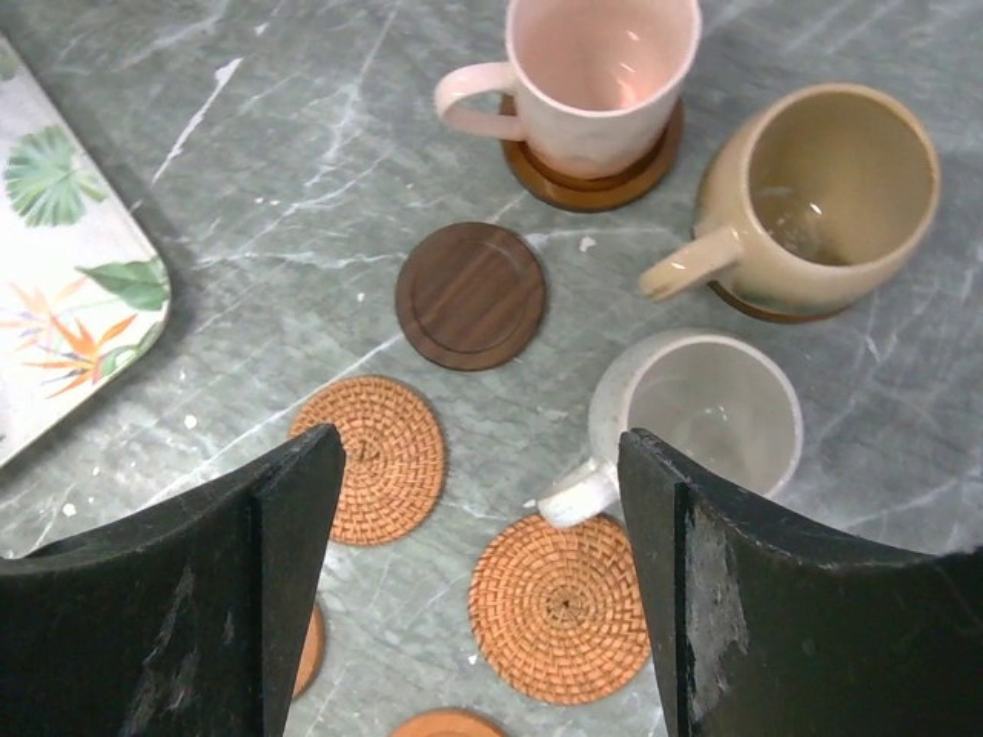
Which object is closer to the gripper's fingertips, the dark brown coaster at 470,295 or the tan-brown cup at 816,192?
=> dark brown coaster
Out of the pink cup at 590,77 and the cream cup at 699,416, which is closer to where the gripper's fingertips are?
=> cream cup
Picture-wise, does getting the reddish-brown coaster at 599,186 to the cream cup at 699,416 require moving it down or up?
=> down
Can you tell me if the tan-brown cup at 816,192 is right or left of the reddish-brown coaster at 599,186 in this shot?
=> right
